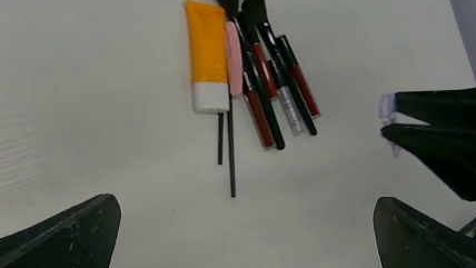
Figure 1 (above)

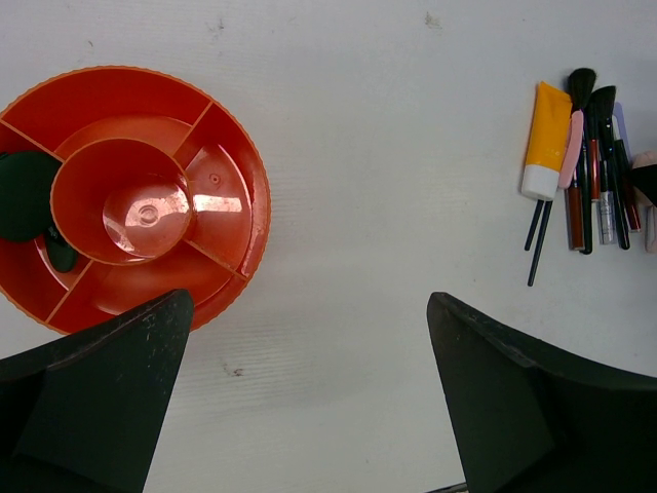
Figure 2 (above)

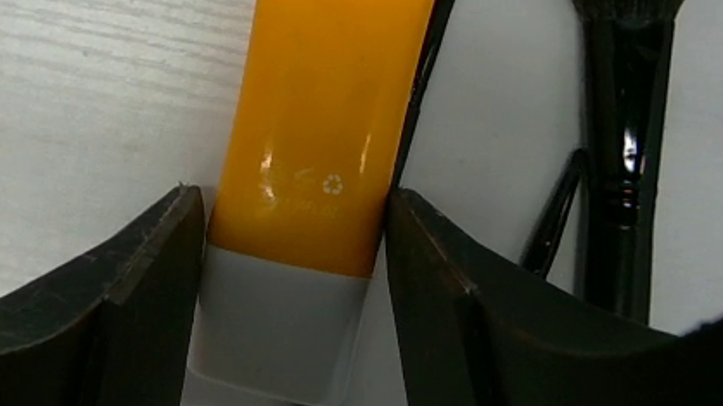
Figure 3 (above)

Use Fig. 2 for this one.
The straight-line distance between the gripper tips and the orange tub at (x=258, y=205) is 10.6 centimeters.
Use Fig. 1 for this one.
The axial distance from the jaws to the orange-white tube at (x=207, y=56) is 26.4 centimeters.
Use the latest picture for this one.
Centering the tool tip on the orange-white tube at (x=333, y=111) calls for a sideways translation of 0.8 centimeters right.
